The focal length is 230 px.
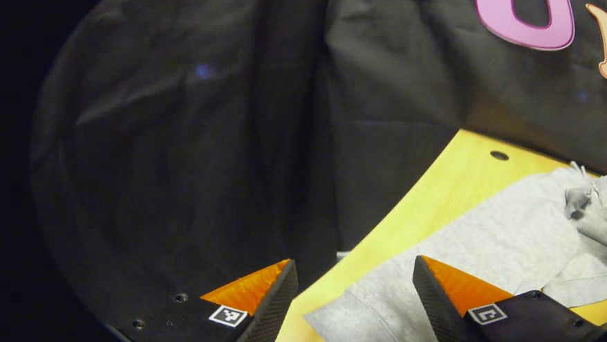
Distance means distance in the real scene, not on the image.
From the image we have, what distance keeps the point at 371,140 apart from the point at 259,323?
2.200ft

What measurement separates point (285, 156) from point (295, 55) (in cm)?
27.9

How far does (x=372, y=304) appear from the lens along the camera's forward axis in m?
0.16

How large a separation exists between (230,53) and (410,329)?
18.88 inches

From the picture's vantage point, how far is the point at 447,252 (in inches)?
7.90

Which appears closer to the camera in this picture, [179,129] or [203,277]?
[179,129]

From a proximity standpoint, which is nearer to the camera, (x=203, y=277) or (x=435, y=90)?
(x=203, y=277)

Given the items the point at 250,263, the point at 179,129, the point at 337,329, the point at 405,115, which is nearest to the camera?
the point at 337,329

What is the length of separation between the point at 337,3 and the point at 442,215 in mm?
686

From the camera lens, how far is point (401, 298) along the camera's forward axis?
160 millimetres

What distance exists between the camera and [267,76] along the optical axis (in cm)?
41.6

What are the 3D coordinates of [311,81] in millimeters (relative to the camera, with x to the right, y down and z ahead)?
(12, -274, 562)

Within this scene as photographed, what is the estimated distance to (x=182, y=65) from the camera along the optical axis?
269mm

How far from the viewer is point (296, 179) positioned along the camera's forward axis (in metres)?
0.61

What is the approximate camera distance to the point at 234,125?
1.260 ft

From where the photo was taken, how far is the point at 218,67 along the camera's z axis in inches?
12.52

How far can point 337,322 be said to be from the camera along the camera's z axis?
0.15 metres

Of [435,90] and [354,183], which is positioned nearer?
[435,90]

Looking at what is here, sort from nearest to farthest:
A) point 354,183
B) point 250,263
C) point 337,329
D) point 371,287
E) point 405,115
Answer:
point 337,329, point 371,287, point 250,263, point 405,115, point 354,183

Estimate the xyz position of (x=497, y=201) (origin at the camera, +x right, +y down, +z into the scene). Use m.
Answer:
(0.312, 0.060, 0.259)

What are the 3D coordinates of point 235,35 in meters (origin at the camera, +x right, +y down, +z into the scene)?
(-0.136, -0.263, 0.311)

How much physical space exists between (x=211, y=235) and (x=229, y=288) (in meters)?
0.34

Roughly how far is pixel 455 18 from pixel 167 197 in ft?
2.57
